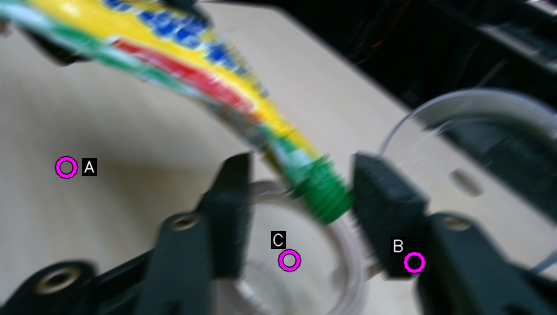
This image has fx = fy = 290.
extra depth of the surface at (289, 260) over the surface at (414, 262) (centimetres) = 15.9
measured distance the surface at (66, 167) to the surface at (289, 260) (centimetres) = 19.0
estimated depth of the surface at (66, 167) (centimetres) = 21.8
